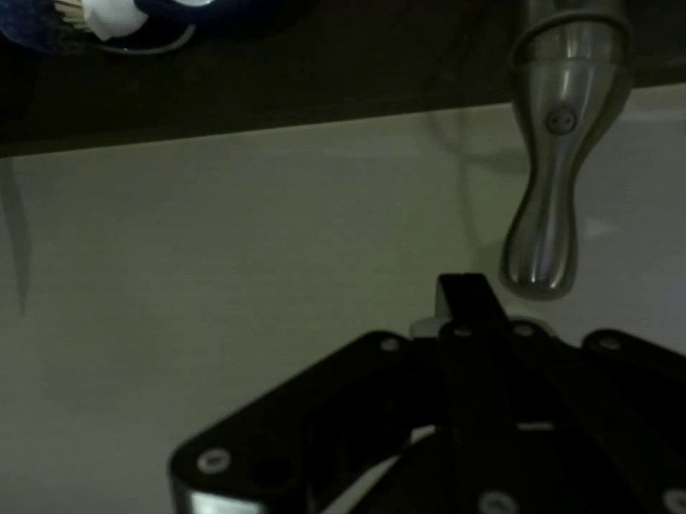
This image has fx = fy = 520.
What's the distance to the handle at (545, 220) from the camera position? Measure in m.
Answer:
Seen from the camera, the handle at (545, 220) lies at a depth of 0.202 m.
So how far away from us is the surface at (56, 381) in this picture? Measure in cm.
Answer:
The z-distance from the camera to the surface at (56, 381) is 40.4 cm.
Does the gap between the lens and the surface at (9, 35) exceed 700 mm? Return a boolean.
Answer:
False
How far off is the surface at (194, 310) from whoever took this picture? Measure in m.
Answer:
The camera is separated from the surface at (194, 310) by 0.377 m.
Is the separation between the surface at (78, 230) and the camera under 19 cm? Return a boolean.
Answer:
False
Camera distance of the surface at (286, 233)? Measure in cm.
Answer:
From where the picture was taken, the surface at (286, 233) is about 36.6 cm away.
